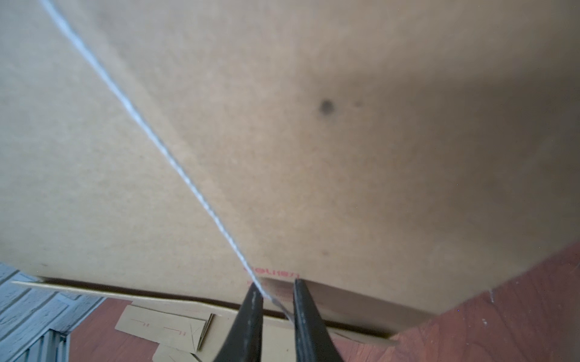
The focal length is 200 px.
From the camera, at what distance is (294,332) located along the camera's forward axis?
66 millimetres

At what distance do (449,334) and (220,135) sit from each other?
32.5 cm

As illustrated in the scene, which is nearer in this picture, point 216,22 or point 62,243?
point 216,22

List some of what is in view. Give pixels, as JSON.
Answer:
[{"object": "white string", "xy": [176, 163]}]

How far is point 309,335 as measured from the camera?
0.06 metres

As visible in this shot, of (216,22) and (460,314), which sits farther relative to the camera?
(460,314)

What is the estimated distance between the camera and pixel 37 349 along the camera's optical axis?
450 millimetres

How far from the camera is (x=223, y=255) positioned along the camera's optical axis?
0.279ft

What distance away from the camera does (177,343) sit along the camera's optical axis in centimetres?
33.7

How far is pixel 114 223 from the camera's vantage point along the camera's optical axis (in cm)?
7.9

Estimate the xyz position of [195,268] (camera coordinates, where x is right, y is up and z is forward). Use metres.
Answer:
(-0.041, -0.042, 0.100)

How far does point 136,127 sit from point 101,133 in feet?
0.04

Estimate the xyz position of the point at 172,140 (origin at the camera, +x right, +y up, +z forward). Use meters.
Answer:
(-0.026, 0.008, 0.049)

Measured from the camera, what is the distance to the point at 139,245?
90 millimetres

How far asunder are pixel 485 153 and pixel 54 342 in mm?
769

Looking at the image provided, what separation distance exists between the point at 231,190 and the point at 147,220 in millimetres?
40

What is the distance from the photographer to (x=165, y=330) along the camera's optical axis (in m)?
0.36

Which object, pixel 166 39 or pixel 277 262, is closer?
pixel 166 39
